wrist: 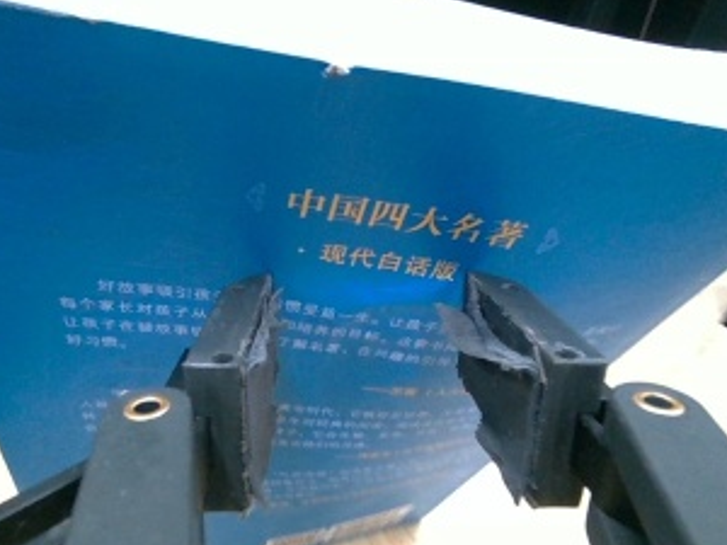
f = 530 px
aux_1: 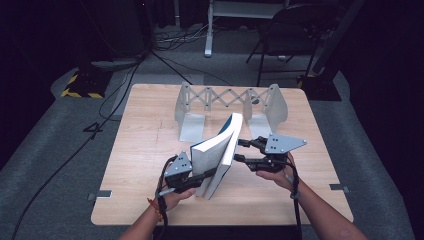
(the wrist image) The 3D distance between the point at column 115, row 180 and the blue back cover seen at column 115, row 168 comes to 0.3 centimetres.
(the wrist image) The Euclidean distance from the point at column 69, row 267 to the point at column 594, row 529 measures 10.4 centimetres.
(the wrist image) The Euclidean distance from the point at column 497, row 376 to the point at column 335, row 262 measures 4.5 centimetres.
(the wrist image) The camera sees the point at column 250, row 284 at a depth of 10.1 centimetres.
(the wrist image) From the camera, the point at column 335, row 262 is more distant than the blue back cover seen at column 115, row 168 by 2.5 centimetres.
